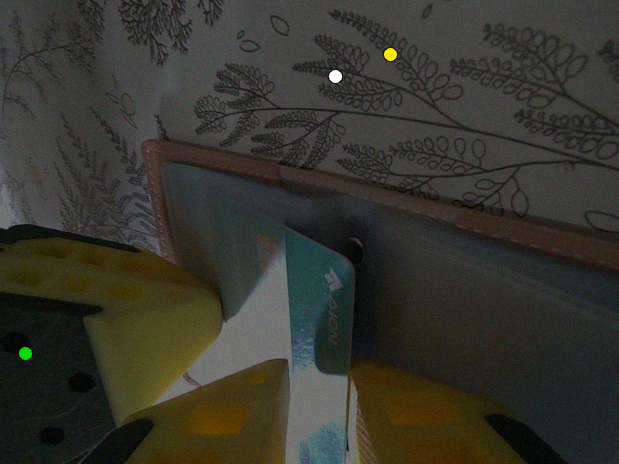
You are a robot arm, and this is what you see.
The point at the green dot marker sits 8.7 cm from the camera.
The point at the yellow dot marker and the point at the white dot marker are 1.3 cm apart.
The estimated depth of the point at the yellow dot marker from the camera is 6.8 cm.
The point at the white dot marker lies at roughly 7.6 cm from the camera.
